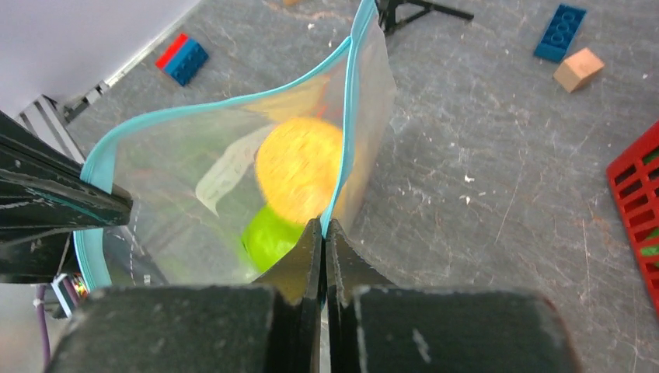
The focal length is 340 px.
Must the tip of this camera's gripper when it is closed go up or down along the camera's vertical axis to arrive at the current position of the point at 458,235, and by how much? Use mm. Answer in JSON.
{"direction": "down", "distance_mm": 36}

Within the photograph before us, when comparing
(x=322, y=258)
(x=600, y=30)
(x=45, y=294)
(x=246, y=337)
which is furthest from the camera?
(x=45, y=294)

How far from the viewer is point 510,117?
15.74 inches

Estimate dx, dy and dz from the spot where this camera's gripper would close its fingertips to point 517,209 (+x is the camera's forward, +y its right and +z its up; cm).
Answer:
(21.9, 21.2, -0.7)

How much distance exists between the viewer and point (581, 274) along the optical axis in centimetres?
33.9

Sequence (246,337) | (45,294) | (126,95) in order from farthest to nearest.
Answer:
(126,95) > (45,294) > (246,337)

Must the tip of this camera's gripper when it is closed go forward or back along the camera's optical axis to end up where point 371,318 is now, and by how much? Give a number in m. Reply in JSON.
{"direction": "back", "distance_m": 0.117}

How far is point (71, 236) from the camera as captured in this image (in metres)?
0.374

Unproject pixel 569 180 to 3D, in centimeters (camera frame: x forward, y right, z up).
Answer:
(36.7, 26.6, 0.8)

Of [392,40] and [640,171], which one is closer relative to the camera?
[640,171]

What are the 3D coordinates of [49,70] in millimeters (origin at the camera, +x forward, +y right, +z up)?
(545, -456, 192)

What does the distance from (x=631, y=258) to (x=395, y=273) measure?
0.768 feet

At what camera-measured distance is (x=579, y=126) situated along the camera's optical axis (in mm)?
382

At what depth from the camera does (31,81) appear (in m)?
0.540

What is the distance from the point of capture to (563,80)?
1.286 feet

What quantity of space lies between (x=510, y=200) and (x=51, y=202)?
0.396m

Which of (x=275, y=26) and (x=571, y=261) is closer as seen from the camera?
(x=571, y=261)

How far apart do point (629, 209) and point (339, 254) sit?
1.224 feet

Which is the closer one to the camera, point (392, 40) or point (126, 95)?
point (392, 40)

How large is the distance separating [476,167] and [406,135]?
0.296ft

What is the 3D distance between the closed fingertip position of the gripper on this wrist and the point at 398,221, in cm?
25.6

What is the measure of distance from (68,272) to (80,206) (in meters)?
0.329

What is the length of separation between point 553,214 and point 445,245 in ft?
0.391

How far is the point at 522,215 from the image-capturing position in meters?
0.366

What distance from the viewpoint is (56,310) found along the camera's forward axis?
0.440 metres

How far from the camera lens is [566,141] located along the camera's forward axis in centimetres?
37.9

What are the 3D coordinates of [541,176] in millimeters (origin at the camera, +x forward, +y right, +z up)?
(374, 239, 12)
